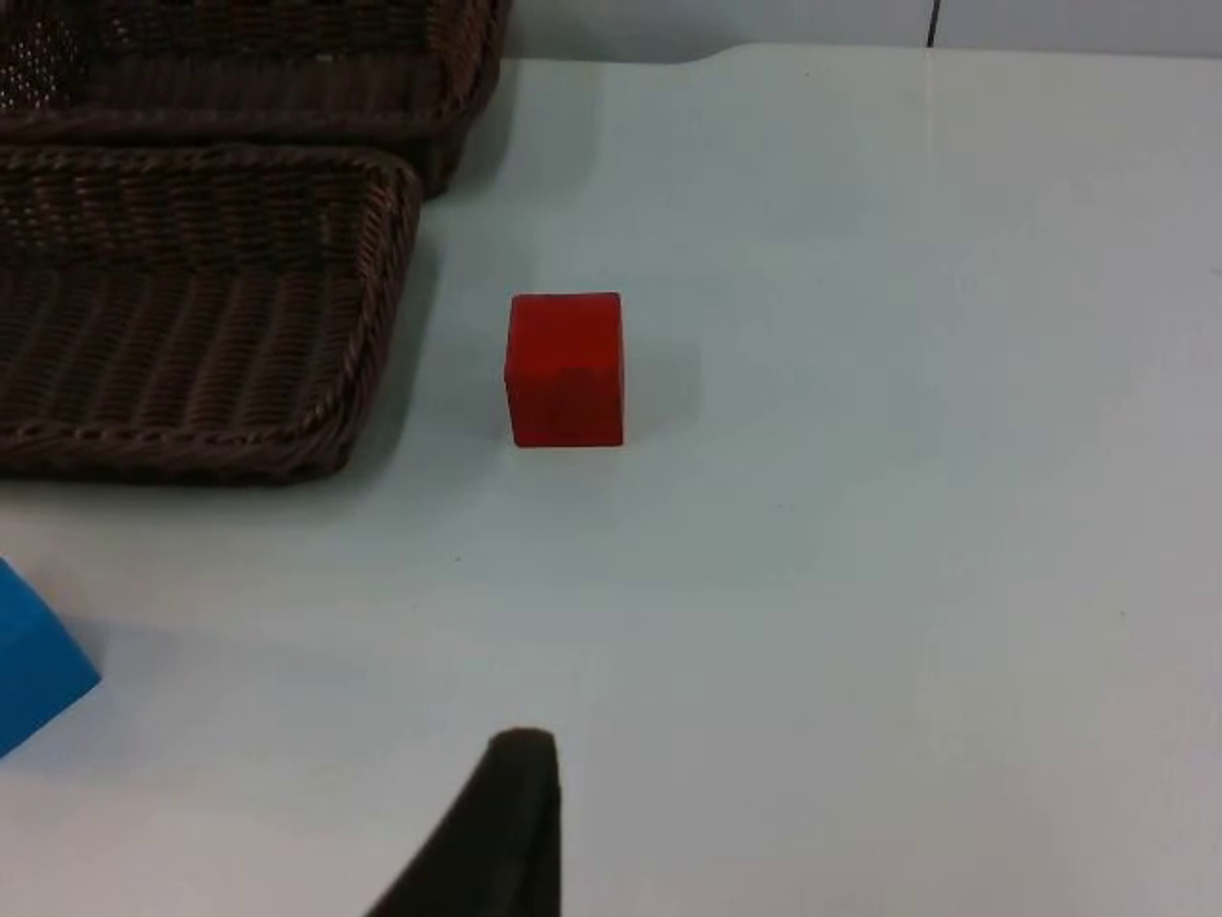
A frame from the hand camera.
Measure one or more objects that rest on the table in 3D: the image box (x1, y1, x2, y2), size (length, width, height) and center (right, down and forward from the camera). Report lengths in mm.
1. red cube: [504, 292, 624, 447], [48, 45, 50], [-18, -36, 514] mm

